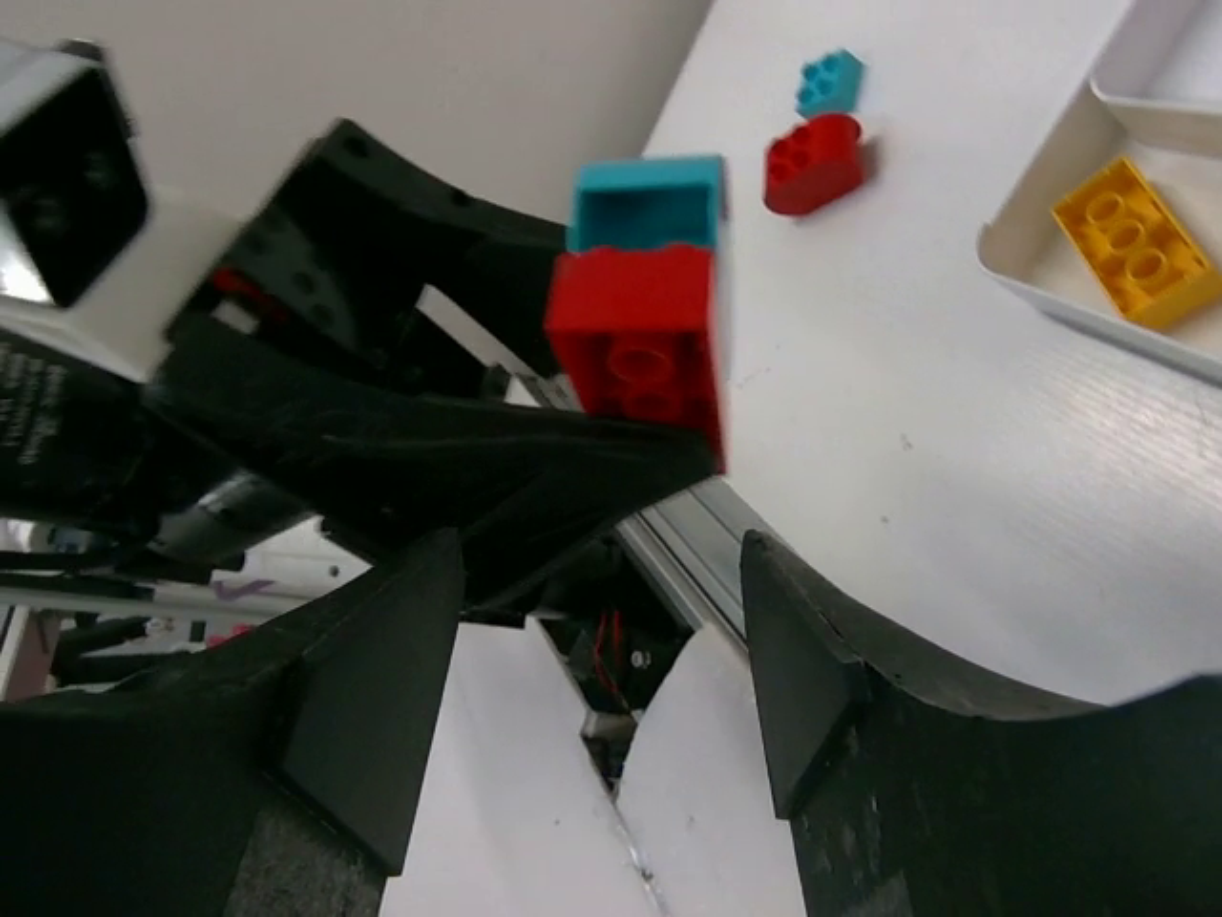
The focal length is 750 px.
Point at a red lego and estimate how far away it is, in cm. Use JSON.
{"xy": [812, 170], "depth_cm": 42.5}
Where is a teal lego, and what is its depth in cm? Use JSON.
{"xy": [638, 205], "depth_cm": 16.2}
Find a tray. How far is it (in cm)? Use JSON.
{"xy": [1148, 106], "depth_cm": 27.9}
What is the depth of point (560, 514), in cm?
18.6
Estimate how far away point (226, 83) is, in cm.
56.2
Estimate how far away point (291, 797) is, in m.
0.076
